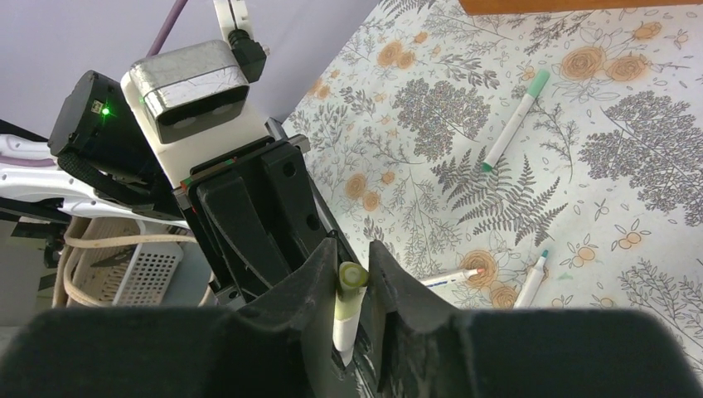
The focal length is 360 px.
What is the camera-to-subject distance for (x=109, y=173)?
242mm

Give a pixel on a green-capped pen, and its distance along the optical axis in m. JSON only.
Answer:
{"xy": [514, 120], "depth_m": 0.384}

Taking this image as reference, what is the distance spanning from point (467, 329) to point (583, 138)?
0.383 metres

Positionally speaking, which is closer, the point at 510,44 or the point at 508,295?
the point at 508,295

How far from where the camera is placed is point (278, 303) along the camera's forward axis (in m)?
0.080

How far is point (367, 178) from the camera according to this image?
509mm

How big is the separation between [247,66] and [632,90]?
350 millimetres

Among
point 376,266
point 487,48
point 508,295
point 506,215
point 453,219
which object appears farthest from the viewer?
point 487,48

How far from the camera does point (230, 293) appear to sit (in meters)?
0.231

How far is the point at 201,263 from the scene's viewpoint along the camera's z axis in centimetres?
73.0

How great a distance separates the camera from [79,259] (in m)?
0.653

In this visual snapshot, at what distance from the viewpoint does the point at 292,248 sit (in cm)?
20.2

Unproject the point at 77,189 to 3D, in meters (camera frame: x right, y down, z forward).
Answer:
(-0.253, -0.013, 0.325)

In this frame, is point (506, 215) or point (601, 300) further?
point (506, 215)

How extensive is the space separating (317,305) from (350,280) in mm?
46

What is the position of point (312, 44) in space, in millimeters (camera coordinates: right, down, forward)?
(-78, -298, 670)

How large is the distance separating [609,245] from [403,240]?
209mm

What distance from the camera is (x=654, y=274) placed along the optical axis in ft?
0.921
